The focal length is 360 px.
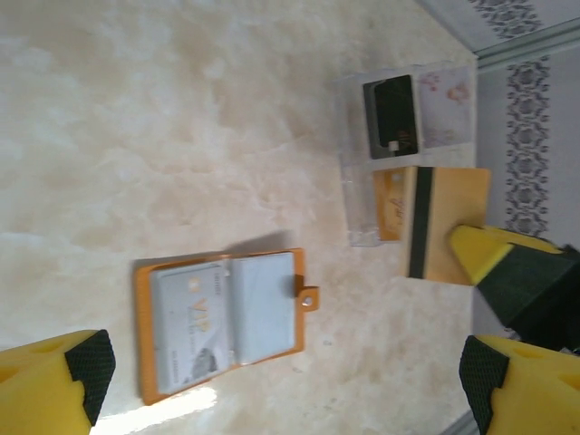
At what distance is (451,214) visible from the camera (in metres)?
0.254

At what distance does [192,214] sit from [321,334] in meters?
0.208

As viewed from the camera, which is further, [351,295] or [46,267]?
[351,295]

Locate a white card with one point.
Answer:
[190, 326]

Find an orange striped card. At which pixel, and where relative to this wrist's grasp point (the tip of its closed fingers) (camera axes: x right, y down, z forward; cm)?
(443,227), offset (11.5, -2.9, 16.3)

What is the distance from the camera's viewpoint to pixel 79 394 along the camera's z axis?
8.1cm

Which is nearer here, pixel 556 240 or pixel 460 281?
pixel 460 281

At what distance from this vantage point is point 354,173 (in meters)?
0.434

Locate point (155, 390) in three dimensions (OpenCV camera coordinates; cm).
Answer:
(-9.7, 12.8, 26.8)

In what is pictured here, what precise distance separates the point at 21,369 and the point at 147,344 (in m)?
0.210

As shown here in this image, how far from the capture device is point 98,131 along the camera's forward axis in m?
0.246

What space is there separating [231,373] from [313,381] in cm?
11.4

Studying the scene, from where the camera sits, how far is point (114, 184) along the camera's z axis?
25.4 centimetres

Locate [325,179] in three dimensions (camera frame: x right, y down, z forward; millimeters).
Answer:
(48, -46, 406)

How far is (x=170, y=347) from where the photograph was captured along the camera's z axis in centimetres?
27.1

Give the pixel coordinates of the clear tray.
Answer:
(358, 217)

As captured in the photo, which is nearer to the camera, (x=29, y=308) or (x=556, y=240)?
(x=29, y=308)

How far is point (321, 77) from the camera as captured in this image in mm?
400

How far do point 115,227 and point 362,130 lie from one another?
0.294m

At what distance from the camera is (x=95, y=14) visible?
0.801 ft
